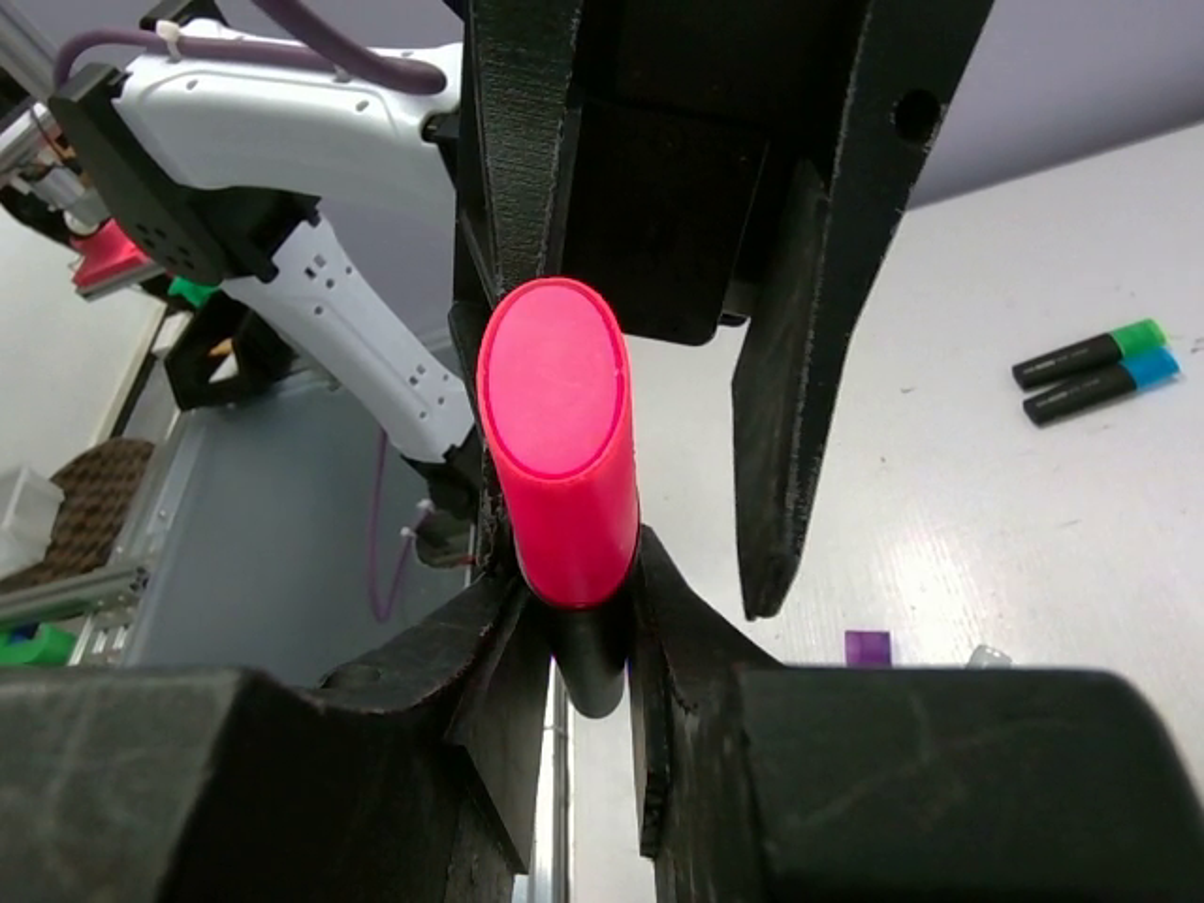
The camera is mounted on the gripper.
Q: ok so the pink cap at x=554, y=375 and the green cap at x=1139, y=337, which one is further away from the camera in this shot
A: the green cap
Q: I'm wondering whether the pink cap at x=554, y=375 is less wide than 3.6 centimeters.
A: yep
